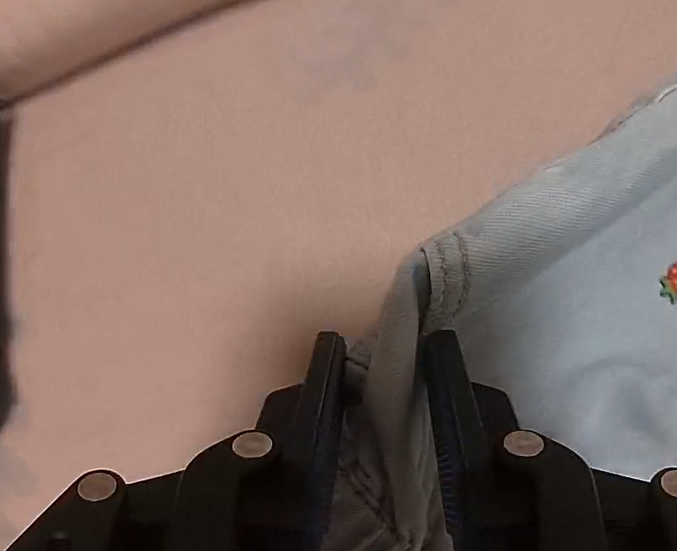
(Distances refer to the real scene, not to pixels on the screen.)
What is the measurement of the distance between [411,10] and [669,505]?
0.23 meters

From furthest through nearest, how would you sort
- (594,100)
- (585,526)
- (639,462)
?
(594,100)
(639,462)
(585,526)

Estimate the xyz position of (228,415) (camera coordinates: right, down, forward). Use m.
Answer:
(-0.039, 0.049, 0.176)

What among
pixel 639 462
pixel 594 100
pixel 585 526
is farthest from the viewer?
pixel 594 100

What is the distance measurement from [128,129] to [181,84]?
3.4cm

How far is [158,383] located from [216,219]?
0.228 feet

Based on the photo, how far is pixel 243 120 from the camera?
8.78 inches

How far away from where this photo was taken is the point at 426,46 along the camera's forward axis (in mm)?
218

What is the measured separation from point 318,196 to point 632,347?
126 mm

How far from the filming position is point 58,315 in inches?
8.18

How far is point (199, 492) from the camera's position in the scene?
7.2 centimetres

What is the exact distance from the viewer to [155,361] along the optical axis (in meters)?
0.19

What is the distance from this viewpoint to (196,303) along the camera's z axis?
0.642 feet

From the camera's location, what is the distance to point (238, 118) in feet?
0.74

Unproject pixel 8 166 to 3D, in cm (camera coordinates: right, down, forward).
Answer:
(-18.9, -5.4, 24.8)

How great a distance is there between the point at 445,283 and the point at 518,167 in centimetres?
8.1

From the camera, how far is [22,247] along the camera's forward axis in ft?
0.74

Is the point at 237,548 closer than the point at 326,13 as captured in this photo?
Yes

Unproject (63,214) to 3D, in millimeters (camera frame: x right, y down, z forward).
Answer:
(-134, -26, 227)

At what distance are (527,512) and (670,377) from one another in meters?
0.10

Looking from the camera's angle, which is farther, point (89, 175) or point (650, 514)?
point (89, 175)

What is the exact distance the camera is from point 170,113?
234 millimetres
